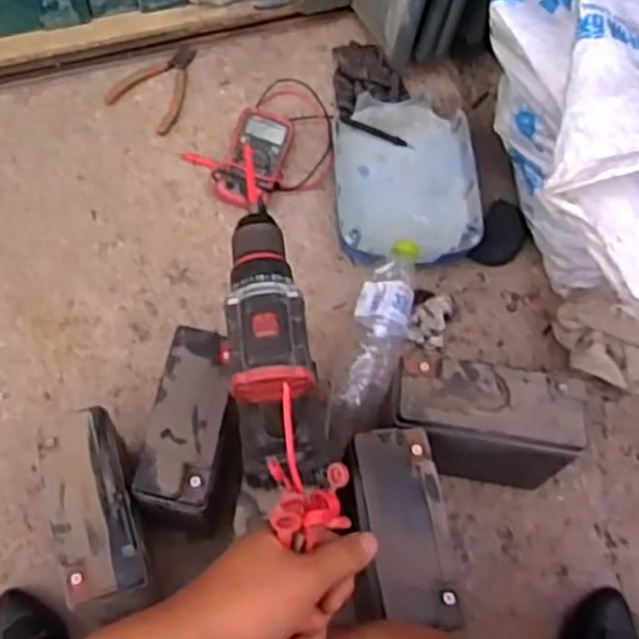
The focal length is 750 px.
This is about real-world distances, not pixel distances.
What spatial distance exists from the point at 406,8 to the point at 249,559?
0.80 m

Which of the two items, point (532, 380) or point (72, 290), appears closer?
point (532, 380)

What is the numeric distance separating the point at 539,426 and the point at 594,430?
0.731ft

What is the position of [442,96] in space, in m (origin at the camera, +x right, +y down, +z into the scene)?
(0.171, -0.323, 1.110)

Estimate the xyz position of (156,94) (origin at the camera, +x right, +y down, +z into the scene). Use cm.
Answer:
(-23.9, -32.7, 106.0)

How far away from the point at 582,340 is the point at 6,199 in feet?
2.52

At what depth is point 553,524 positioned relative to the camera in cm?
89.6

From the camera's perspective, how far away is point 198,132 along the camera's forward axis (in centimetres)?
105.2

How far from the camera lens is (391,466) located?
730 millimetres

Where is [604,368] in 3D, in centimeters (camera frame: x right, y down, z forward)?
(33.4, 5.7, 97.0)

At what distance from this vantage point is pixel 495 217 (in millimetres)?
1057

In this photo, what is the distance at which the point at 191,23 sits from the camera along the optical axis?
1.12m

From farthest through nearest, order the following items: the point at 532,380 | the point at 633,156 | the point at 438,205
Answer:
the point at 438,205 → the point at 532,380 → the point at 633,156

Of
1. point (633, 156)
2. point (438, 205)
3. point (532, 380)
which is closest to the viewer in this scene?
point (633, 156)

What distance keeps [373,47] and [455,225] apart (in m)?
0.31

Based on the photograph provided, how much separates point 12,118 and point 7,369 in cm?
37.3

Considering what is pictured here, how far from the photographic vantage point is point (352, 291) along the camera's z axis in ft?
3.24

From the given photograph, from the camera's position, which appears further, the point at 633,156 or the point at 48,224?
the point at 48,224

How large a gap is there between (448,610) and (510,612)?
201mm

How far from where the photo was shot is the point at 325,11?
1.10m

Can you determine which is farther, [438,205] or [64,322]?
[438,205]

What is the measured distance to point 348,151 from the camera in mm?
1055

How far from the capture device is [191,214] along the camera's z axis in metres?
1.01
